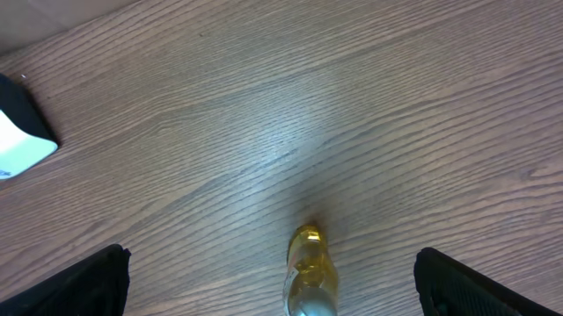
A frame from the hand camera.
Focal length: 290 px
Prompt: If the yellow bottle at pixel x=310, y=272 were shoved straight toward the white scanner at pixel x=18, y=144, which way would it slide in the camera's view, right or left?
Response: left

Prompt: Suppose you stand behind the camera facing the same way. Which shoulder, right or left, is the white scanner at pixel x=18, y=144 farther from?
Response: right

Prompt: In a depth map from this camera where larger values mean farther, would the white scanner at pixel x=18, y=144 have a smaller value than the yellow bottle at pixel x=310, y=272?
Response: no

Prompt: Would an on-camera flash light the white scanner at pixel x=18, y=144 less strongly than the yellow bottle at pixel x=310, y=272?
Response: yes

